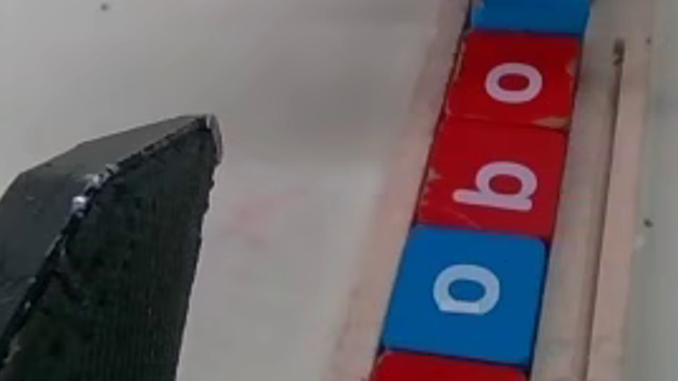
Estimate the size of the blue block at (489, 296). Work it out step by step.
Physical size ≈ 3.1 cm
Endpoints: (396, 284), (541, 304)
Size in pixels = sqrt((541 - 396)^2 + (304 - 284)^2) = 146 px
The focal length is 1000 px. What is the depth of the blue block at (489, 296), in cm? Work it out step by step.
Depth = focal length * physical size / size in pixels = 1000 * 3.1 / 146 = 21.2 cm
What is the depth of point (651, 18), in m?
0.272
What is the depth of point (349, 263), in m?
0.223
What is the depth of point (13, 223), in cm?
7.1
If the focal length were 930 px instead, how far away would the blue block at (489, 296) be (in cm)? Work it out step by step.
Depth = focal length * physical size / size in pixels = 930 * 3.1 / 146 = 19.7 cm
